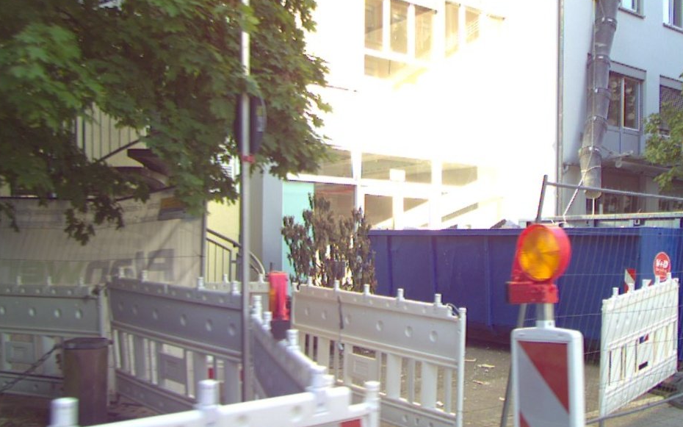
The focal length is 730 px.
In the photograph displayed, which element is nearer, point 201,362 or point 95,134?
point 201,362

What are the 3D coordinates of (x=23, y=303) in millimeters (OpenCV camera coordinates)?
(-2888, 792, 6551)

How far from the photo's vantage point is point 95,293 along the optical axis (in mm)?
6121

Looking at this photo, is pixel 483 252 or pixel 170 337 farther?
pixel 483 252

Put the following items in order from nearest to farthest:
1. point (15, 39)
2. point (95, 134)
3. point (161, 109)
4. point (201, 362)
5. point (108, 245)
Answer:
point (15, 39) < point (161, 109) < point (108, 245) < point (201, 362) < point (95, 134)

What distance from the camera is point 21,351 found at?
6.54 m

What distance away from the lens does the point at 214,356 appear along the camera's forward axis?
8850 mm

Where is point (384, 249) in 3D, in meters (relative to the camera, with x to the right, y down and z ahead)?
(0.78, 0.63, 13.11)

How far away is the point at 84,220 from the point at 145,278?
3.57 feet

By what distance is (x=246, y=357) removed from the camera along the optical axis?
8.87 metres

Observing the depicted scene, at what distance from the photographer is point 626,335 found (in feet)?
21.0

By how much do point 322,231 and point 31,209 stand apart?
4637mm

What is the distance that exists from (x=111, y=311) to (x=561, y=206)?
13.2 meters

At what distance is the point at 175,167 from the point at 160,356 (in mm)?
1468

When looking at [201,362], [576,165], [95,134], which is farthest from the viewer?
[576,165]

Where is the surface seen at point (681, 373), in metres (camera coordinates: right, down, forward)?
(3.51, 1.59, 7.51)

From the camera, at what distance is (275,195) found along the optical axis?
12.6 metres

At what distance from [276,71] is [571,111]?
13.9m

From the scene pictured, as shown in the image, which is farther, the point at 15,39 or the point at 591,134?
the point at 591,134

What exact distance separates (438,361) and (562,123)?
31.2ft

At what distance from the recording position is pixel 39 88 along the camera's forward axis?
428cm

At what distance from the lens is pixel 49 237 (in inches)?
272

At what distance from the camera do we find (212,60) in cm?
439
